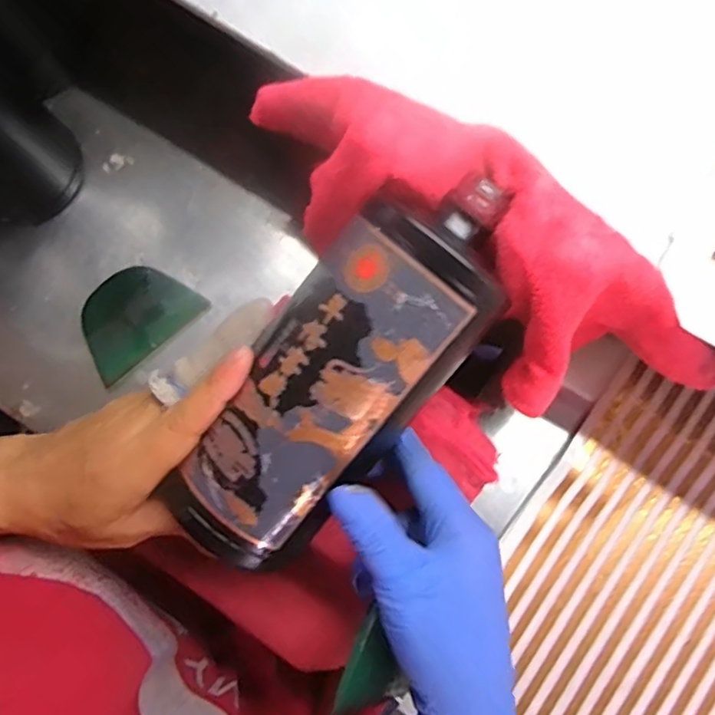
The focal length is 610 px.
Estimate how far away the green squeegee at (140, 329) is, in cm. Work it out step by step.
Endpoints: (103, 384), (208, 300)
Actual span ≈ 8.8 cm
Apparent span = √((208 − 103)² + (384 − 300)²) = 134 px
Depth = focal length × actual span ÷ apparent span = 610 × 8.8 ÷ 134 = 40.1 cm
